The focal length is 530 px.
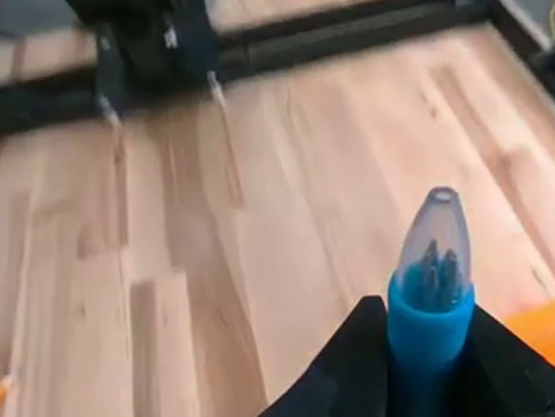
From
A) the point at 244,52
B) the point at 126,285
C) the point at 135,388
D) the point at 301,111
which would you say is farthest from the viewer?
the point at 244,52

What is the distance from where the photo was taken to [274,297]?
0.400 meters

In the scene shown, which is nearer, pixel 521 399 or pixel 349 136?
pixel 521 399

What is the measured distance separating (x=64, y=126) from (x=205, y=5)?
22.6cm

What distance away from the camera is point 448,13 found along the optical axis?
1.896 ft

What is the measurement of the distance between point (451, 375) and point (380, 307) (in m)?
0.023

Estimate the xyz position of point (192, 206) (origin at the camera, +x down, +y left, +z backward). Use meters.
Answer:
(-0.002, 0.071, -0.474)

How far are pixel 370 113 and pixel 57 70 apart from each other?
1.115 ft

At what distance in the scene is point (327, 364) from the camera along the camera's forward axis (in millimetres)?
72

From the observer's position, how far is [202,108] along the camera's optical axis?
0.561 metres

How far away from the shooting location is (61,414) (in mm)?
373

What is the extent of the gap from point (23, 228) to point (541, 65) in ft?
1.662

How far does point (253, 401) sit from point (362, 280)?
0.117 metres

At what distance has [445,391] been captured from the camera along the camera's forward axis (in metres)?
0.077

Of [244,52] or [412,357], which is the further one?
[244,52]

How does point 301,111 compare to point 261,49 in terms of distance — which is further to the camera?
point 261,49

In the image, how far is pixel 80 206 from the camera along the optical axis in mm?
498

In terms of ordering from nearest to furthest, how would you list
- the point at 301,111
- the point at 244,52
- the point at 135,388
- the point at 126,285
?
the point at 135,388 → the point at 126,285 → the point at 301,111 → the point at 244,52

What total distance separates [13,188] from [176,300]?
8.65 inches

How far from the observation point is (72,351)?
1.325ft

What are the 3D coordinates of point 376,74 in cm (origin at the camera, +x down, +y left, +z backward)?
(-14.2, -10.6, -55.2)

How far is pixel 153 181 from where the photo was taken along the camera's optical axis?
1.651 feet

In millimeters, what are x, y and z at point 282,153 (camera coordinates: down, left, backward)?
(-50, -7, -497)
